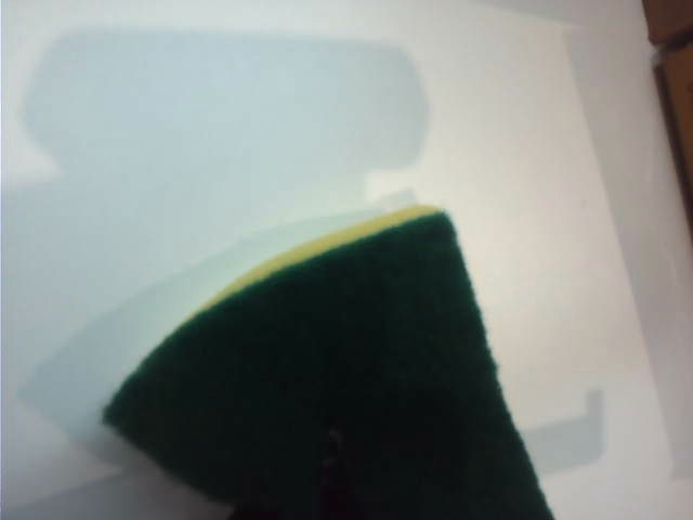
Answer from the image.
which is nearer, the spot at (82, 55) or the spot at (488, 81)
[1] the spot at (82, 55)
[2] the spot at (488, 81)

1

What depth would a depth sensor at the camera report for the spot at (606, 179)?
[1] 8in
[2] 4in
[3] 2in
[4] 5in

4

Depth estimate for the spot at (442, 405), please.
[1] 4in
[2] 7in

1

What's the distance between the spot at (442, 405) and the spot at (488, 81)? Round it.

3in

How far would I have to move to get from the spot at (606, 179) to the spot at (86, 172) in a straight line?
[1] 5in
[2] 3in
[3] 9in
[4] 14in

1

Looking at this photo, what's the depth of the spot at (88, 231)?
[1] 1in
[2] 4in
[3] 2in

2

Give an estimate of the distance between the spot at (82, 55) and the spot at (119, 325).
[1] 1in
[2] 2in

2

